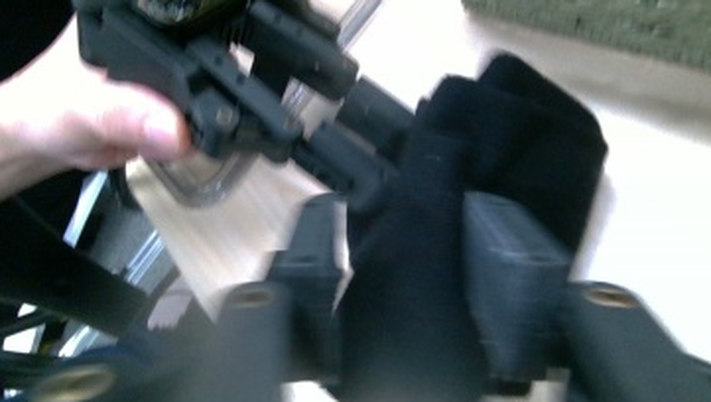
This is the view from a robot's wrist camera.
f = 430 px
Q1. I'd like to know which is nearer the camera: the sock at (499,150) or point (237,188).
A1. the sock at (499,150)

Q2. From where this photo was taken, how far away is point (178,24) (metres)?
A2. 0.146 metres

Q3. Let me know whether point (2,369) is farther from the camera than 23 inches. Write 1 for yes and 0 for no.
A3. 1

